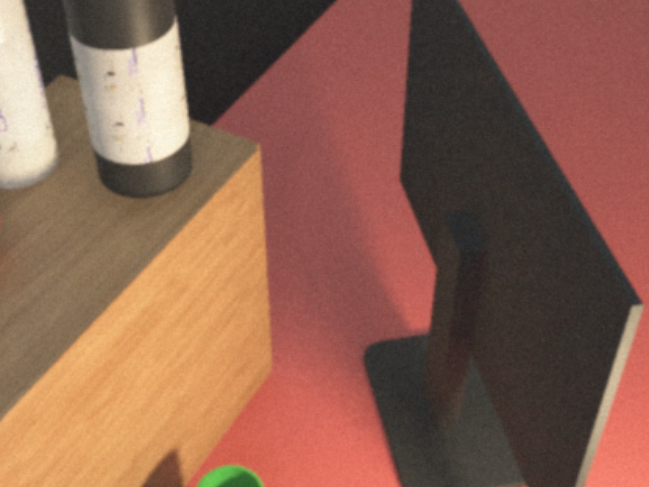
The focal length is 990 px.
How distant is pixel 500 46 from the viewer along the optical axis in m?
1.661

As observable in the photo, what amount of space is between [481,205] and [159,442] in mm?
382

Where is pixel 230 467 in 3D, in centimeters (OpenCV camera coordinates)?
(-9.0, 21.2, 93.9)

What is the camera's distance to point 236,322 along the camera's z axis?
1.024 meters

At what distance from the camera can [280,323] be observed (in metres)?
1.217

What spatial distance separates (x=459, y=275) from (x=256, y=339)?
269 millimetres

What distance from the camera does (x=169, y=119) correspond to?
842mm

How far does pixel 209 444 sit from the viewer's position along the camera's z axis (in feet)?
3.515

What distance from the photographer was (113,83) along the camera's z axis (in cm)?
79.8

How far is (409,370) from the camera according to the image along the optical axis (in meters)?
1.152

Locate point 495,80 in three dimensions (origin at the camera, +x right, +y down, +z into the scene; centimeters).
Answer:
(14.1, -13.5, 82.6)

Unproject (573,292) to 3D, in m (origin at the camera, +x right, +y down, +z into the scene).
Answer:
(0.180, 0.036, 0.731)

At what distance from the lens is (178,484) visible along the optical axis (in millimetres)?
1033

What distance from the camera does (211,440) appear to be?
3.518ft
